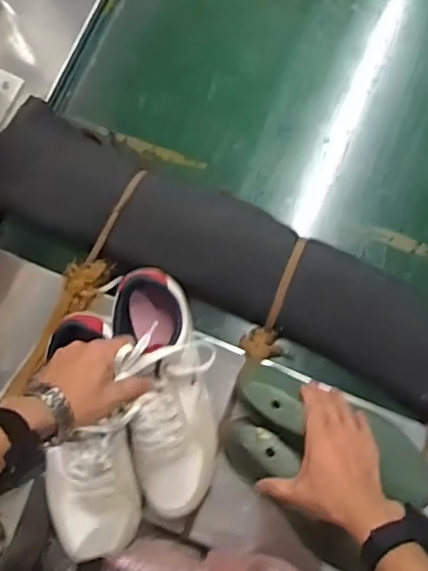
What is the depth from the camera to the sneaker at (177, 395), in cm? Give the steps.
Opposite edges: (155, 267), (185, 516)
True size across the view ≈ 28.9 cm
Size in the image = √((185 − 155)² + (516 − 267)²) = 251 px
Focal length ≈ 580 px
Depth = focal length × true size / size in the image = 580 × 28.9 / 251 = 66.8 cm
